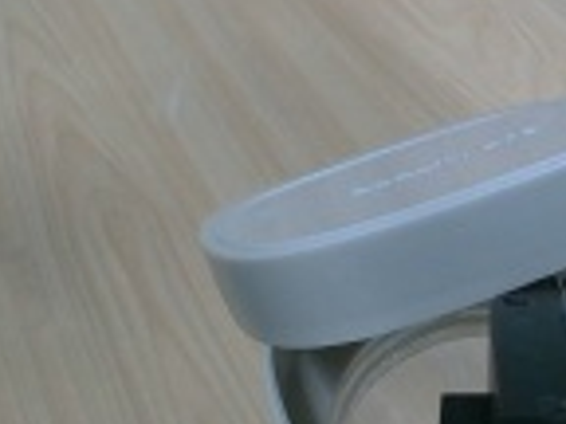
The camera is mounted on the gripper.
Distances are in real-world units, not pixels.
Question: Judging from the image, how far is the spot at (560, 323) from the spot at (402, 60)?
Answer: 282 mm

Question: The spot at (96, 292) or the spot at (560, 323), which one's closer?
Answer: the spot at (560, 323)

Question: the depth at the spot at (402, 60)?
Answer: 364 mm

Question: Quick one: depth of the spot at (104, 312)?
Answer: 299 mm

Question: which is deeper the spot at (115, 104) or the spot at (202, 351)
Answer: the spot at (115, 104)

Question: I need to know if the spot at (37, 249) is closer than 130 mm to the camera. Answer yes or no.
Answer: no

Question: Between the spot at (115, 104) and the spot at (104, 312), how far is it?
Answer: 105 mm

